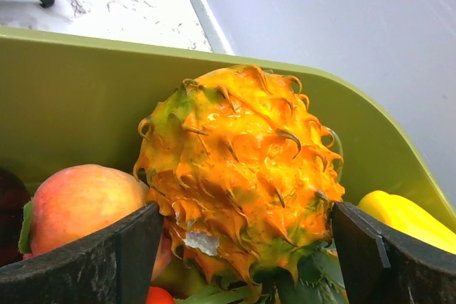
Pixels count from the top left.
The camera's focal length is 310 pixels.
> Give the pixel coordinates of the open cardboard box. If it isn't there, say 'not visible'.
not visible
> Locate the yellow pepper with one point. If it isn't there, say 'not visible'.
(411, 221)
> does the tool need to go right to center on the round orange-peach fruit at (81, 203)
If it isn't there, say 'not visible'.
No.
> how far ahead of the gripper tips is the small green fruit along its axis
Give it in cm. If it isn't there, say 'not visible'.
not visible
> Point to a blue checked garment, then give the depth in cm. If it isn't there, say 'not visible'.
not visible
> Is the orange bumpy fruit at (239, 168) less than 2.6 centimetres away from the gripper tips or not? If it isn't there, say 'not visible'.
No.
